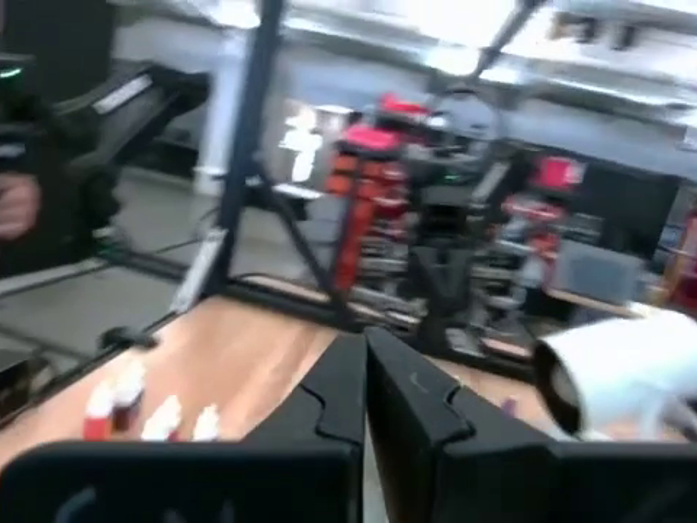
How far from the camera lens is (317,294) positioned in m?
0.838

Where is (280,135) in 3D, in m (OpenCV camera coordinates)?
(-0.700, -1.287, 4.778)

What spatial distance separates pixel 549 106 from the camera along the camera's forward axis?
14.306 feet

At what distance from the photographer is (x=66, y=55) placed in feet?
7.704

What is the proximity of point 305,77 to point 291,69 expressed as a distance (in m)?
0.176

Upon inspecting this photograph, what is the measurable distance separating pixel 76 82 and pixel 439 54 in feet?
10.328

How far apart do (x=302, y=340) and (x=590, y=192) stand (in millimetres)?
3748

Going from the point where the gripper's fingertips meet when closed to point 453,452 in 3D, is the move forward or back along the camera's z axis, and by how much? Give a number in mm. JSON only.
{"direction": "back", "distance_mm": 53}

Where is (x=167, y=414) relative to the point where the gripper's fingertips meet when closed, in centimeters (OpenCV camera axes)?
(-14.2, 9.8, 23.9)

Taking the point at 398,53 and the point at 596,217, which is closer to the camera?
the point at 596,217

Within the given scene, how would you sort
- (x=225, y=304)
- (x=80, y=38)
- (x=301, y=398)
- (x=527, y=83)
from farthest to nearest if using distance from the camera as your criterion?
(x=527, y=83) → (x=80, y=38) → (x=225, y=304) → (x=301, y=398)

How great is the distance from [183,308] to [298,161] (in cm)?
426.4

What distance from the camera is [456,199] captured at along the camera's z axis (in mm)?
524

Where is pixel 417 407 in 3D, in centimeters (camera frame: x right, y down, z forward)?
(1.0, 2.1, 6.8)

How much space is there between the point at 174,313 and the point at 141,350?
0.133m

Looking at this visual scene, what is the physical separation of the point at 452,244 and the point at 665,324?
0.234 metres

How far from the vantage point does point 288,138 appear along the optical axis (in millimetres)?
4765

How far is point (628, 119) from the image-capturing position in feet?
14.129

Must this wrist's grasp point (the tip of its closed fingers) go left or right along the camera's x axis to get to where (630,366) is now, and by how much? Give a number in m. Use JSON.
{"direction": "right", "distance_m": 0.277}

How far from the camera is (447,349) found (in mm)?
731

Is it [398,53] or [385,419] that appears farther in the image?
[398,53]

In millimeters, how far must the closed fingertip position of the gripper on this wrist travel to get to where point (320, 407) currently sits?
44

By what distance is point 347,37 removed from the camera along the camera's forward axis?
4476 mm

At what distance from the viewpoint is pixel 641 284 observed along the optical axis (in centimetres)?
221.0

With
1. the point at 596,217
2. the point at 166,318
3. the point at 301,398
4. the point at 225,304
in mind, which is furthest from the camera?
the point at 596,217

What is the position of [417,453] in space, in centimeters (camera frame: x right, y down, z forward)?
(1.0, 2.7, 6.7)

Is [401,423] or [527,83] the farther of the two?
[527,83]
